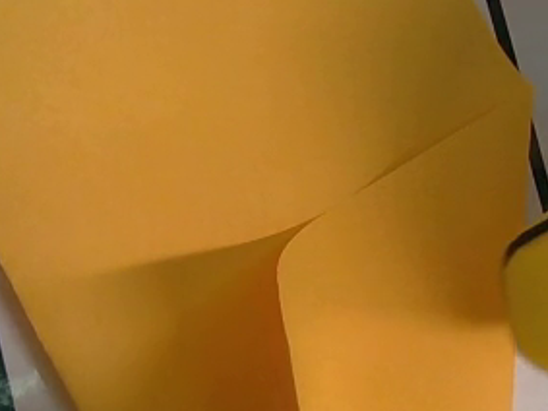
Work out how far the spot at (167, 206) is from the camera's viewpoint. ~10 centimeters
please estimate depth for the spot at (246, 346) ~10 centimeters
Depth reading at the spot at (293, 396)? ~10 centimeters
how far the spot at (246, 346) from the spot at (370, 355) ~2 centimeters
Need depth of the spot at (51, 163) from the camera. ~9 centimeters
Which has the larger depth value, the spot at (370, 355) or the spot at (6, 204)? the spot at (370, 355)
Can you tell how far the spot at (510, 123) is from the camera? ~13 centimeters
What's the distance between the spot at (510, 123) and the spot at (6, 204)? ~9 centimeters
